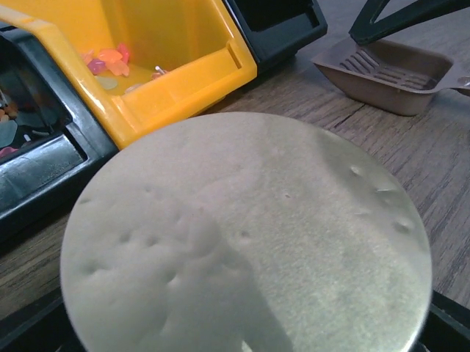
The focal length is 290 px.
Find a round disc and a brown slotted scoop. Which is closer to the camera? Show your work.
Round disc: pixel (236, 227), depth ≈ 6.4 cm
Brown slotted scoop: pixel (395, 77), depth ≈ 26.4 cm
Comparison: 6.4 < 26.4
Closer: round disc
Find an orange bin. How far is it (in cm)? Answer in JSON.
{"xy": [192, 38], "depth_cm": 22.0}
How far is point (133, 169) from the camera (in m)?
0.078
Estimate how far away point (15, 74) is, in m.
0.145
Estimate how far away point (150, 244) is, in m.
0.062
